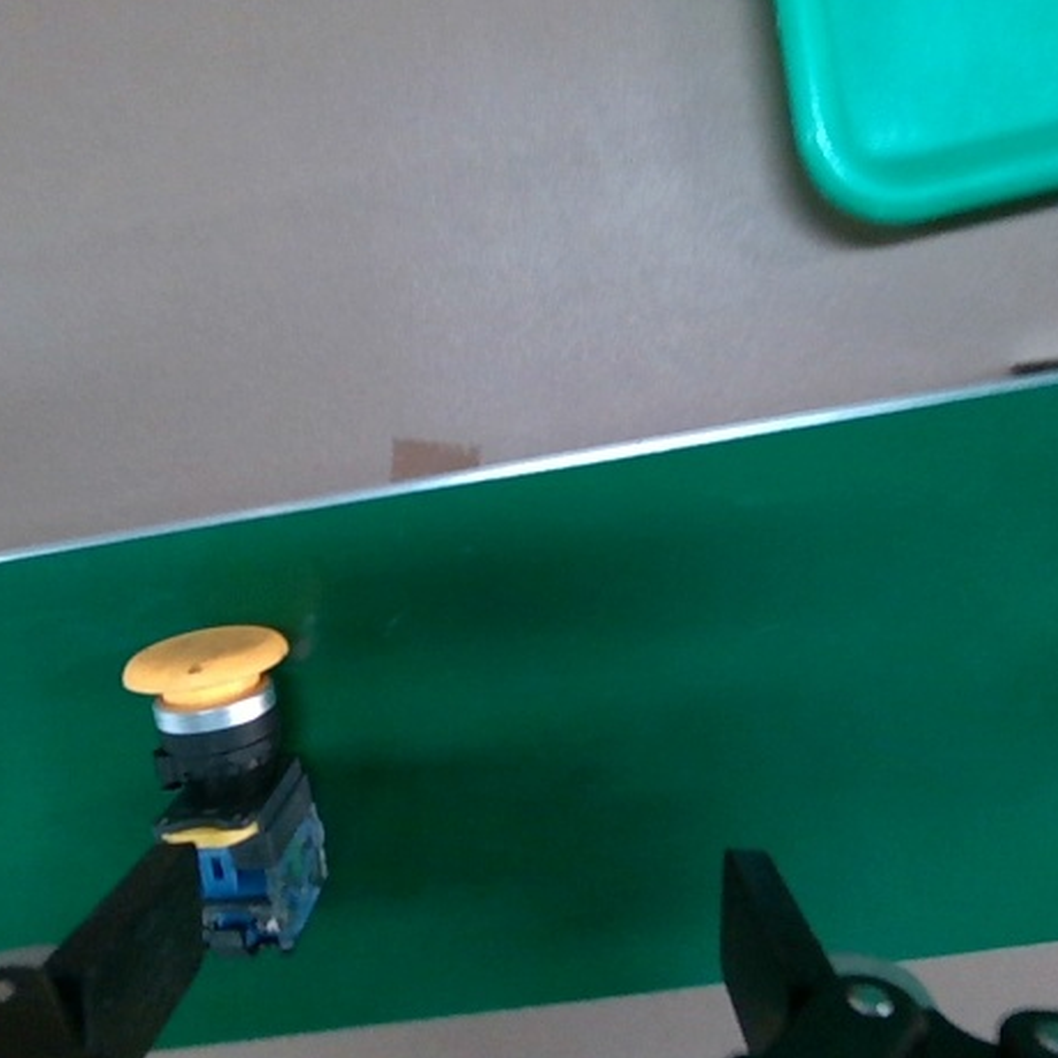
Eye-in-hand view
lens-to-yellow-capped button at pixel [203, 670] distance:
9 inches
